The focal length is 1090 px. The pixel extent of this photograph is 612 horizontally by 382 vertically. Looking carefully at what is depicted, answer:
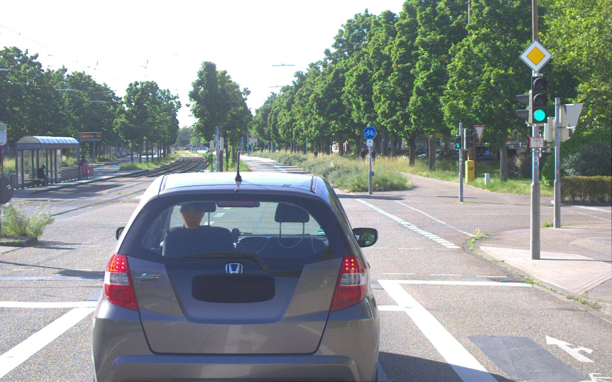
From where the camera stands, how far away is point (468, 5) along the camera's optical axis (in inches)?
2601

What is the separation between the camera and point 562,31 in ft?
197

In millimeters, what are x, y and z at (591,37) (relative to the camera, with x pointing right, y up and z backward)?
(14579, 7573, -55426)

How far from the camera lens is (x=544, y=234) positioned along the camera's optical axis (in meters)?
25.4

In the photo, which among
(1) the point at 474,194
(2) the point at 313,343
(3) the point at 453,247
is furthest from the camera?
(1) the point at 474,194

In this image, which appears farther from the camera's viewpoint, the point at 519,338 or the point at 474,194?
the point at 474,194

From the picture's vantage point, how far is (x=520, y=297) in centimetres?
1393

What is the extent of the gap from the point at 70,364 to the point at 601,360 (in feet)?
14.4

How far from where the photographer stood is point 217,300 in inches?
234

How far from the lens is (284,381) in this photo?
5.90m

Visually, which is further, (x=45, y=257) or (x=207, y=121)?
(x=207, y=121)

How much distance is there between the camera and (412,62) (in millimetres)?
76326

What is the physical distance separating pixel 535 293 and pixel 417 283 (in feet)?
5.49

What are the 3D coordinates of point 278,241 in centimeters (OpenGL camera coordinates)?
(-15, -32, -642)

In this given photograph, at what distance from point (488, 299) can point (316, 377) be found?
791 cm

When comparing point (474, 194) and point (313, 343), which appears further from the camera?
point (474, 194)

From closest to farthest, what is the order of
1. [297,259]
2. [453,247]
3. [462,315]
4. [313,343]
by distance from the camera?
1. [313,343]
2. [297,259]
3. [462,315]
4. [453,247]

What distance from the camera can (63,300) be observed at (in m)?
12.8

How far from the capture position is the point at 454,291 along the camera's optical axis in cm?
1431

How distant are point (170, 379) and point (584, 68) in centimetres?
5090

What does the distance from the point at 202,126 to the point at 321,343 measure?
52020 millimetres

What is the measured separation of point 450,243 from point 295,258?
16160 millimetres

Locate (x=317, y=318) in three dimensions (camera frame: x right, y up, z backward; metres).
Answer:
(0.07, -0.71, -5.94)
